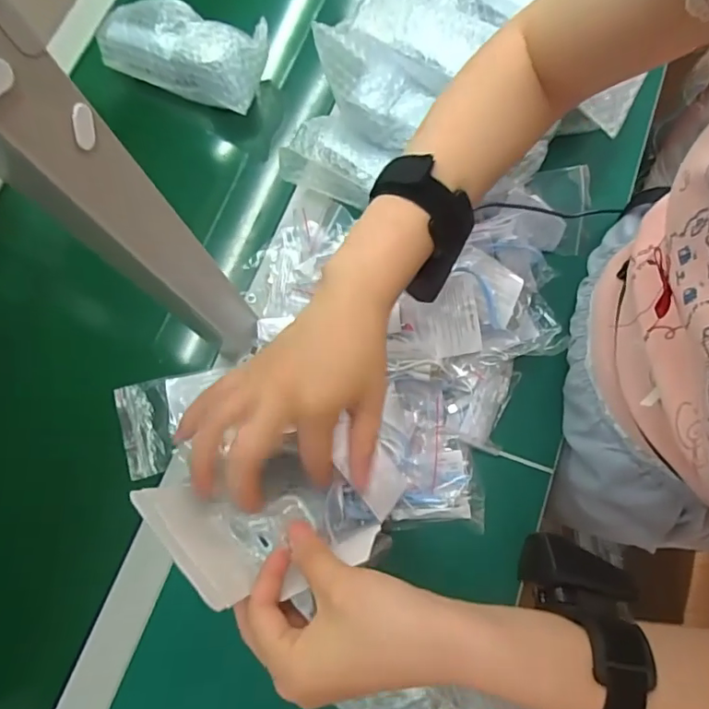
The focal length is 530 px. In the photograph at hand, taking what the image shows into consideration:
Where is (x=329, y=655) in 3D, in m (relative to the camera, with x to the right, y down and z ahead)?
(-0.011, 0.137, 0.241)

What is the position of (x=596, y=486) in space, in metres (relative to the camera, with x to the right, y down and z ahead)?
(0.206, 0.112, 0.433)

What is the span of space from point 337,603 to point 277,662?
0.037 meters

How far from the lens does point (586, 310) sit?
42.4cm

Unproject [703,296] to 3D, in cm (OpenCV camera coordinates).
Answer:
(14.9, -2.5, 21.4)

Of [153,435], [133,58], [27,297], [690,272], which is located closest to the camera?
[690,272]

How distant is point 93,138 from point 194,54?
1.260 ft

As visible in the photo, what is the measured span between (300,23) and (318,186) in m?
0.851

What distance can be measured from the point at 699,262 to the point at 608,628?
0.627 feet

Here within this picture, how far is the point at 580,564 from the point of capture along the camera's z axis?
30.1 centimetres

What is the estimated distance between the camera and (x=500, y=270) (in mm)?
474

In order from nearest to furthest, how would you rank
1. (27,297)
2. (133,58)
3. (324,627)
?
1. (324,627)
2. (133,58)
3. (27,297)

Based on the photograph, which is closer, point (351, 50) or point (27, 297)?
point (351, 50)

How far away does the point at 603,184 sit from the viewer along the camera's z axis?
58.8 centimetres

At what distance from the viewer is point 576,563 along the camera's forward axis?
30.0 cm

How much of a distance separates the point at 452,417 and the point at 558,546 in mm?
191

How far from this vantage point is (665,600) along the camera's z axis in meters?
0.695

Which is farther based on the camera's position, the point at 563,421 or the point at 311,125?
the point at 311,125

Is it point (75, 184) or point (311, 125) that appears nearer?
point (75, 184)

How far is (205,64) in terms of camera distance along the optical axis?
545mm

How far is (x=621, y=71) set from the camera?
0.277 meters

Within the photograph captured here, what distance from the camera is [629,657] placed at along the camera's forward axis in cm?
25.4

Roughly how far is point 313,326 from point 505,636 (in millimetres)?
185
